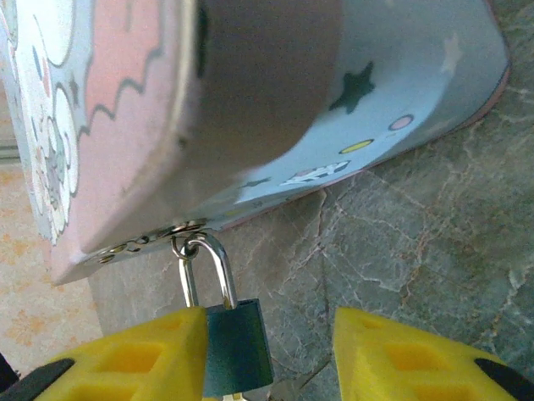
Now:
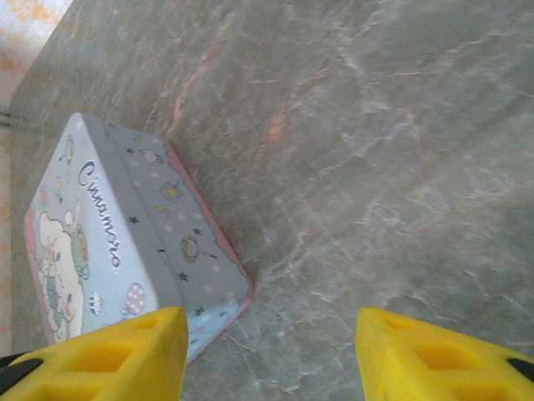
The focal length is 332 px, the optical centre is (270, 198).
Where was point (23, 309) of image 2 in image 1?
[106, 325]
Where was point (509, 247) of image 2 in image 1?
out of view
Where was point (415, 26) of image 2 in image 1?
out of view
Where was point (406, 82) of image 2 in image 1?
out of view
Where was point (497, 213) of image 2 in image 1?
out of view
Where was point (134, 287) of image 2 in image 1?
moved
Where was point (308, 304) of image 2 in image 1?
[361, 299]
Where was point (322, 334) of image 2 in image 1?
hidden
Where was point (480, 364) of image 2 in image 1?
on the gripper
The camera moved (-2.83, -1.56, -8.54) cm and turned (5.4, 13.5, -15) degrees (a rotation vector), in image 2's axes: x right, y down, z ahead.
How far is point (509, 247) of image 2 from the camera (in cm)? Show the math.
Same point in image 1: out of view, so can't triangulate
Estimated depth ≈ 13.7 cm
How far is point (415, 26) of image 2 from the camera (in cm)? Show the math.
Same point in image 1: out of view, so can't triangulate
Estimated depth ≈ 16.8 cm
